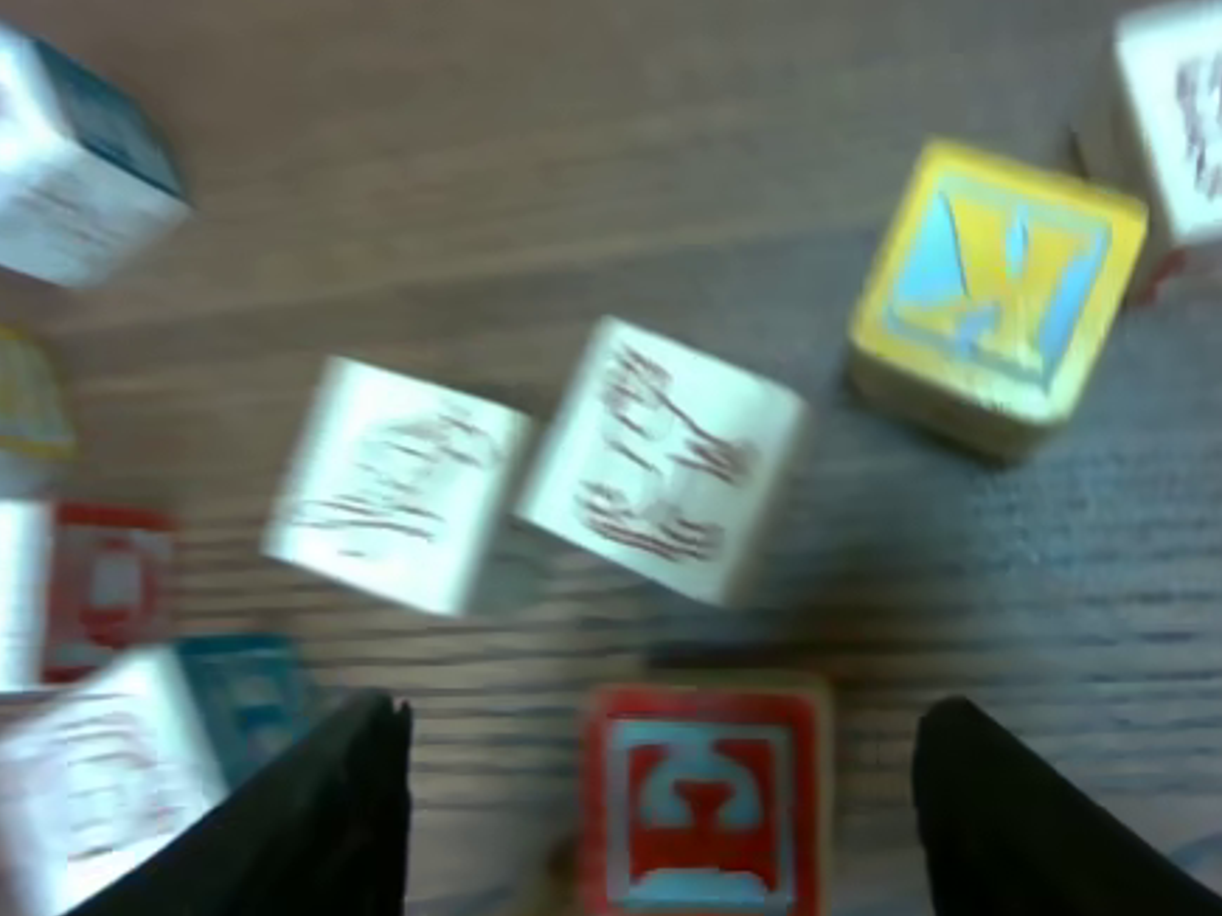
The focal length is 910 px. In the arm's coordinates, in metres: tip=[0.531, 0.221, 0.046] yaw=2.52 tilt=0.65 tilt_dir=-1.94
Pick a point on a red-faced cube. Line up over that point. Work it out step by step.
Red-faced cube: pixel (703, 805)
Spot straight below the gripper: (714, 720)
Error right in the picture ~ -0.001 m
Error up in the picture ~ -0.011 m
Picture right, in the arm's axes = (cos(yaw), sin(yaw)) = (cos(2.52), sin(2.52)) = (-0.813, 0.582)
Picture up, in the arm's axes = (-sin(yaw), cos(yaw)) = (-0.582, -0.813)
Move = error right * picture right + error up * picture up = -0.001 * (-0.813, 0.582) + (-0.011) * (-0.582, -0.813) = (0.007, 0.008) m
New position = tip + move = (0.531, 0.221) + (0.007, 0.008) = (0.538, 0.229) m
Distance to move = sqrt(0.007**2 + 0.008**2) = 0.011 m
Lined up already (within 0.02 m)? 0.011 < 0.02, so yes
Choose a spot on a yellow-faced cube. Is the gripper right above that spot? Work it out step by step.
Yellow-faced cube: pixel (1001, 293)
Spot straight below the gripper: (714, 720)
Error right in the picture ~ 0.037 m
Error up in the picture ~ 0.052 m
Picture right, in the arm's axes = (cos(yaw), sin(yaw)) = (cos(2.52), sin(2.52)) = (-0.813, 0.582)
Picture up, in the arm's axes = (-sin(yaw), cos(yaw)) = (-0.582, -0.813)
Move = error right * picture right + error up * picture up = 0.037 * (-0.813, 0.582) + 0.052 * (-0.582, -0.813) = (-0.060, -0.021) m
New position = tip + move = (0.531, 0.221) + (-0.060, -0.021) = (0.471, 0.200) m
Distance to move = sqrt((-0.060)**2 + (-0.021)**2) = 0.064 m
Lined up (within 0.02 m)? 0.064 >= 0.02, so no
